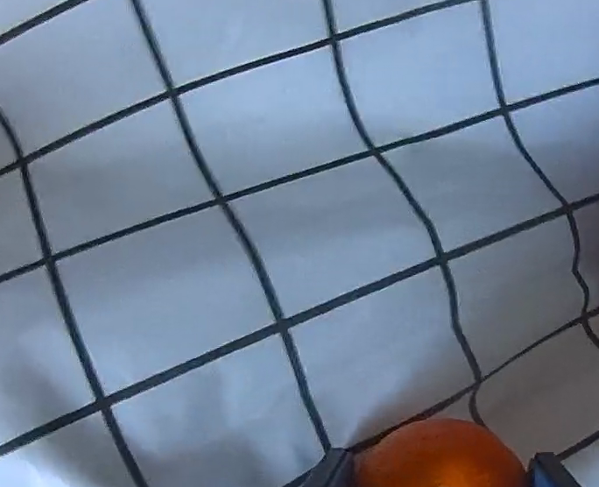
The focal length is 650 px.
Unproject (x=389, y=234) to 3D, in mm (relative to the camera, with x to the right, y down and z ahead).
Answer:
(24, -2, 172)

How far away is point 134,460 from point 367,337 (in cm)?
6.6

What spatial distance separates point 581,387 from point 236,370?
102 mm

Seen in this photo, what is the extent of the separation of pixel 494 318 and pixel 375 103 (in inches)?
2.83

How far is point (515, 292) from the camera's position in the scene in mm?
180

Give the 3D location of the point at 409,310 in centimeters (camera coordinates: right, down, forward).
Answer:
(2.9, 1.7, 16.9)

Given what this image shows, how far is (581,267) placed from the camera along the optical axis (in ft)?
0.62

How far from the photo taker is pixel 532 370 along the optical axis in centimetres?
18.2

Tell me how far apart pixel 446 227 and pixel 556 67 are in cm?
7.1

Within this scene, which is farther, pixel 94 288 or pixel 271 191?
pixel 271 191

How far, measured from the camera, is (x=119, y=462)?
14.2 centimetres

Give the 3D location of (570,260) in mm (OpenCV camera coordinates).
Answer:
(81, 4, 186)

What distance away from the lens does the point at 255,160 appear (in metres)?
0.18

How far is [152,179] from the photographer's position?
0.17 meters

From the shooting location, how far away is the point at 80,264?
154mm

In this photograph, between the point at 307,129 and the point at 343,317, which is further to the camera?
the point at 307,129

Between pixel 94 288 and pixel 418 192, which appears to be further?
pixel 418 192

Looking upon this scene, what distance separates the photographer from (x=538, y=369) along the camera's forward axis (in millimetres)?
183

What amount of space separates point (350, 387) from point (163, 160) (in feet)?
0.26

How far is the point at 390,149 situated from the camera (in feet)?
0.62
